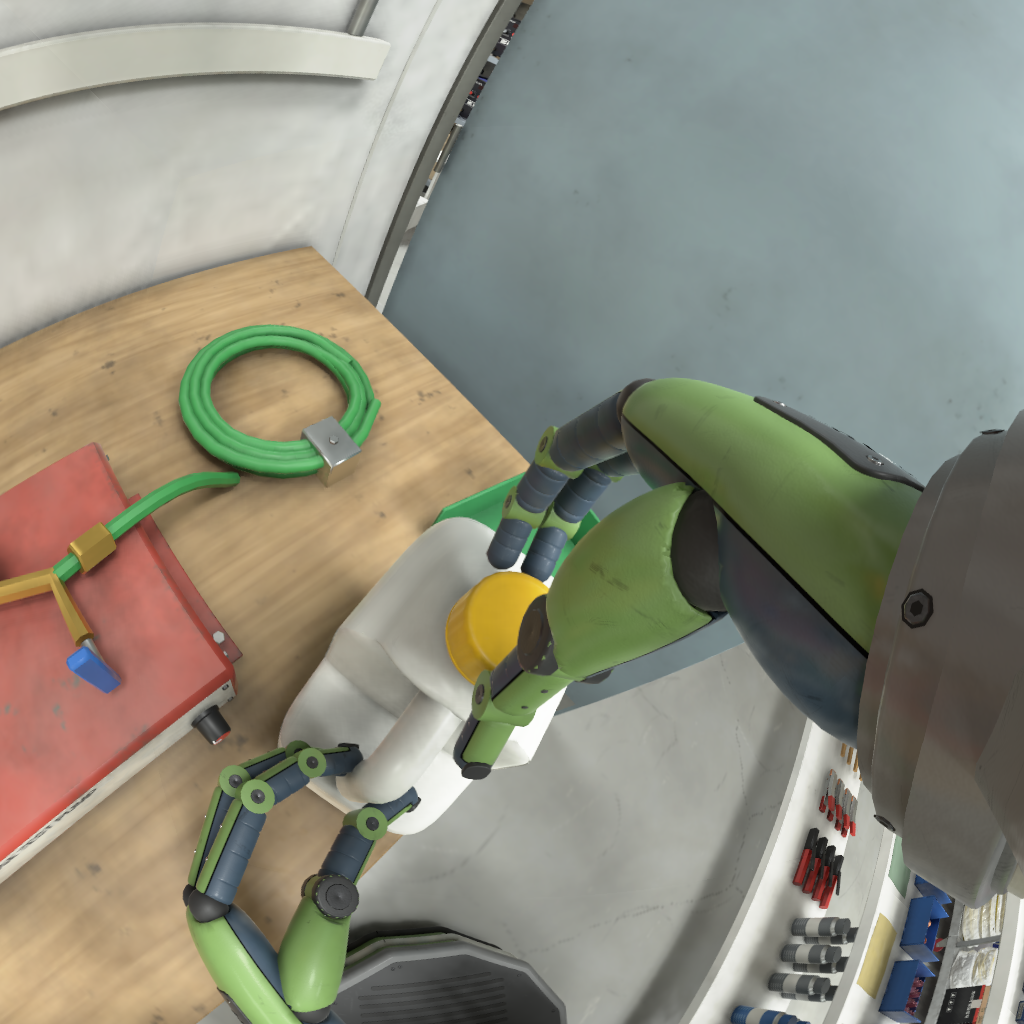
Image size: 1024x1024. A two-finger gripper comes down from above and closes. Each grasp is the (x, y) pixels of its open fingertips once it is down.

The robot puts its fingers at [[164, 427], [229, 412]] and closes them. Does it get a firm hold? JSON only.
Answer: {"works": true}

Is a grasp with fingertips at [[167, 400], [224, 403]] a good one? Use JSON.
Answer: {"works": true}

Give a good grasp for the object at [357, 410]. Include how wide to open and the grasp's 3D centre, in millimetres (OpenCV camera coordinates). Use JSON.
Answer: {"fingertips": [[336, 410], [384, 417]], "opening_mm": 58, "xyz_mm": [-175, -114, 544]}

